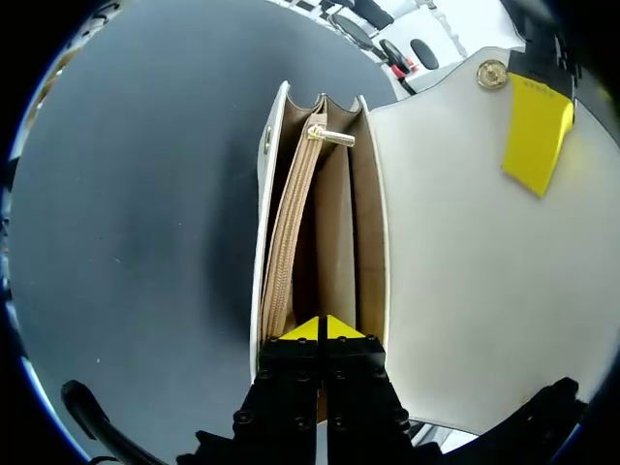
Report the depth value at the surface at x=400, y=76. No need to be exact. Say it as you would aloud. Two thousand one hundred fifty-seven millimetres.
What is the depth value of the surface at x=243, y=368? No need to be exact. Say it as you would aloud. One hundred sixty-four millimetres.
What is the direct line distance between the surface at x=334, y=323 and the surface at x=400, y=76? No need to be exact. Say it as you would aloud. Three thousand four hundred forty-four millimetres.
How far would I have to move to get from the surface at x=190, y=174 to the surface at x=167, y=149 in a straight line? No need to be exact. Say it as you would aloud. Thirty-six millimetres.
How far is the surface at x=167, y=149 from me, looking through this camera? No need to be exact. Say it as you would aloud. One hundred thirty-one millimetres.
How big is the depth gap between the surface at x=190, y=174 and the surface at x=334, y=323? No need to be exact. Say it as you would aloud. Fifty-one millimetres.
